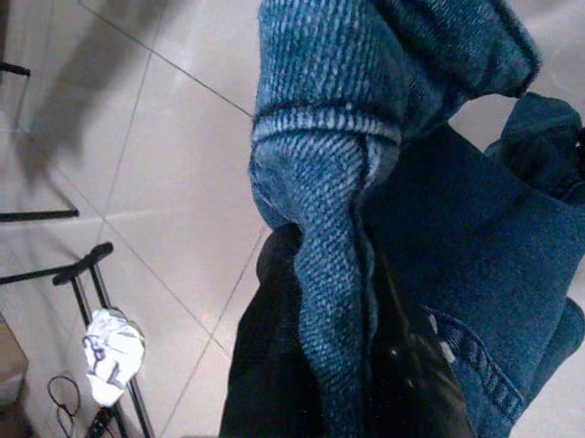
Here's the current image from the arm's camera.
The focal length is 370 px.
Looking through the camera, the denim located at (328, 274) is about 5.8 centimetres away.
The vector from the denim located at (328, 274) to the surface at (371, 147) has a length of 2.2 centimetres.
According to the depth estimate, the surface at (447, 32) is 9.6 centimetres from the camera.
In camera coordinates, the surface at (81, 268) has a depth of 115.7 centimetres.
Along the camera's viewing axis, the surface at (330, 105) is 6.0 centimetres out.
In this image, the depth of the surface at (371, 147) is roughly 6.0 centimetres.
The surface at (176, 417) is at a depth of 102.9 centimetres.
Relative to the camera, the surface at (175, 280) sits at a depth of 97.3 centimetres.
